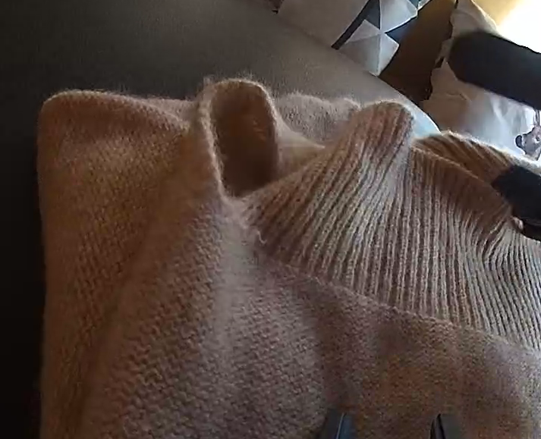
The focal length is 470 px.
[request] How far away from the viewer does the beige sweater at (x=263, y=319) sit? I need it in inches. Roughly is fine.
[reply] Maybe 5 inches.
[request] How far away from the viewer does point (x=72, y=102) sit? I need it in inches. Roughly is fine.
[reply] Maybe 5 inches.
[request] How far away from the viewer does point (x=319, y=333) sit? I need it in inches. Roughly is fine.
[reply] Maybe 5 inches.
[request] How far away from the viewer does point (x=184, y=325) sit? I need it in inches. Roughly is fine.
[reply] Maybe 4 inches.
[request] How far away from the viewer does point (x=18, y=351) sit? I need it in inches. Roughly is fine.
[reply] Maybe 4 inches.
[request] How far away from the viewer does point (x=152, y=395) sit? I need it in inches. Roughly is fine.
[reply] Maybe 4 inches.
